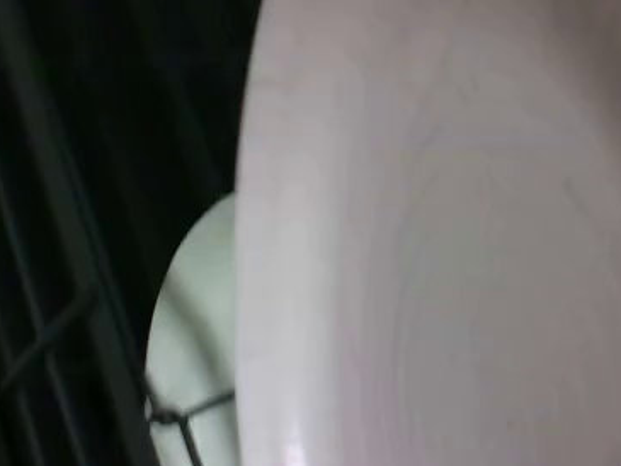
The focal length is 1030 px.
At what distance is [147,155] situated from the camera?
424mm

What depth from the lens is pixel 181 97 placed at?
0.445 meters

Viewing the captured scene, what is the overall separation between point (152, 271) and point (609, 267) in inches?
10.88

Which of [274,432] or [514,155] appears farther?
[274,432]

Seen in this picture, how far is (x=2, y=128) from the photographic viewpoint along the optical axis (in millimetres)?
390

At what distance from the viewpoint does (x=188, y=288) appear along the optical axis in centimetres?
34.0

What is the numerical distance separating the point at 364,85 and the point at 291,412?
0.263 ft

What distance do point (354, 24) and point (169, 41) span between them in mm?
279

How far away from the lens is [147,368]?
34.5cm

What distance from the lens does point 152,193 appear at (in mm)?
418

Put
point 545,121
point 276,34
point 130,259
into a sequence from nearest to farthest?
point 545,121 < point 276,34 < point 130,259

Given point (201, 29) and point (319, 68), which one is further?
point (201, 29)

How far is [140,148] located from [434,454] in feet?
0.825

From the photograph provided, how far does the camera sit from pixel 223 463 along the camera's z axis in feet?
1.070

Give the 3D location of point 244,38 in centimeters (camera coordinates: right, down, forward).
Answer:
(-3.0, -9.0, 48.1)

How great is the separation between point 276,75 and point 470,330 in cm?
6.5

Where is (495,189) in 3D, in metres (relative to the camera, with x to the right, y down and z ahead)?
(0.031, -0.007, 0.170)

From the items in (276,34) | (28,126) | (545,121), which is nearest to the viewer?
(545,121)

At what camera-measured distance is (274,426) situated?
23.4cm

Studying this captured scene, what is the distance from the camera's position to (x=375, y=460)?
0.222 meters

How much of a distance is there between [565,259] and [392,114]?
5.1 cm

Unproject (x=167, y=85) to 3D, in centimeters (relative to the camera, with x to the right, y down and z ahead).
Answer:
(-6.1, -6.3, 44.5)

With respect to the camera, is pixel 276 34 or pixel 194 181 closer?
pixel 276 34
